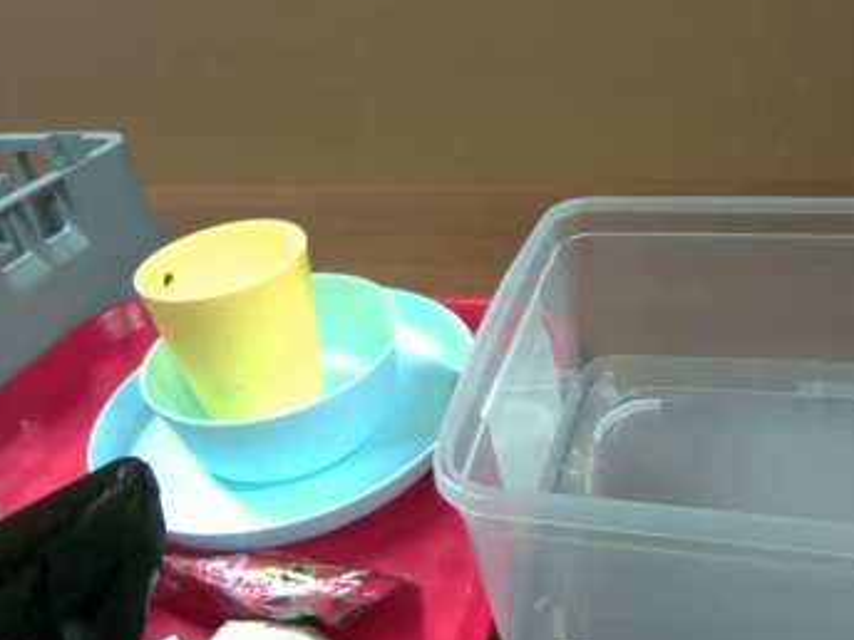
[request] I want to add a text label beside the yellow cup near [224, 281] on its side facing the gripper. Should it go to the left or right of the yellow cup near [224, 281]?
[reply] right
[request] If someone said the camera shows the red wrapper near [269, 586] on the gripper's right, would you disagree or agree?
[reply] disagree
